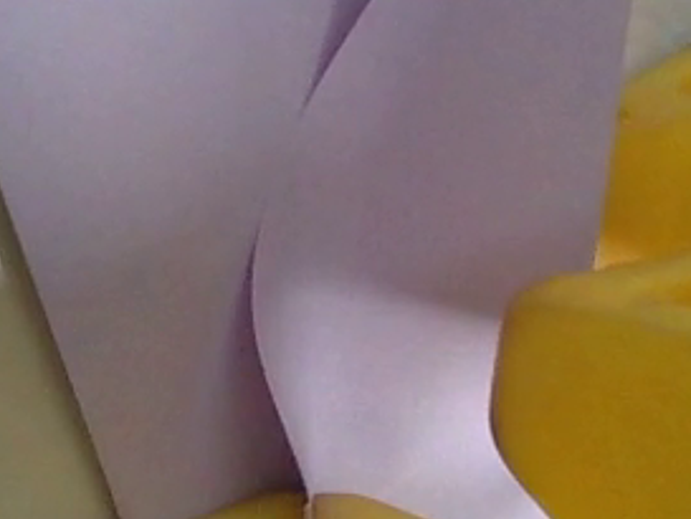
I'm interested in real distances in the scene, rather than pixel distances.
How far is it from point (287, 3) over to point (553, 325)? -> 3.2 cm
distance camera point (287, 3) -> 7.7 cm
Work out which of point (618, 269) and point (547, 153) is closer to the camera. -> point (618, 269)
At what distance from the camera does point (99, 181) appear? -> 7.1 cm
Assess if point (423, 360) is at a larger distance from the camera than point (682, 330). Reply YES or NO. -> YES
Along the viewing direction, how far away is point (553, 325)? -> 7.5 cm
